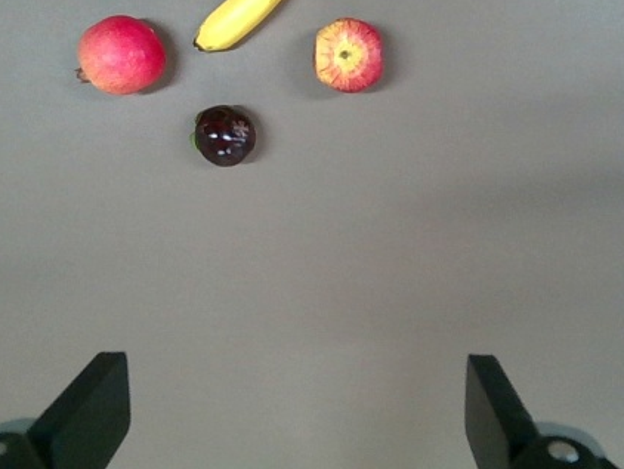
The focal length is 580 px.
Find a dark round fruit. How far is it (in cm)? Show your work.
Pixel: (225, 135)
Edge pixels: (201, 112), (245, 156)
Size in pixels = √((245 - 201)² + (156 - 112)²) = 62 px
Physical size ≈ 6.1 cm
Distance = focal length × physical size / size in pixels = 580 × 6.1 / 62 = 57.1 cm
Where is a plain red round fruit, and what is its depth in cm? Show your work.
Pixel: (123, 58)
Edge pixels: (79, 54), (164, 54)
Size in pixels = 164 - 79 = 85 px
Physical size ≈ 7.7 cm
Distance = focal length × physical size / size in pixels = 580 × 7.7 / 85 = 52.5 cm
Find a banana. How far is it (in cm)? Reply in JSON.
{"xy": [234, 19], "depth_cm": 55.1}
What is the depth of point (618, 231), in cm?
60.1
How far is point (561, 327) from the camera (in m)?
0.622
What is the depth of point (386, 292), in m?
0.625
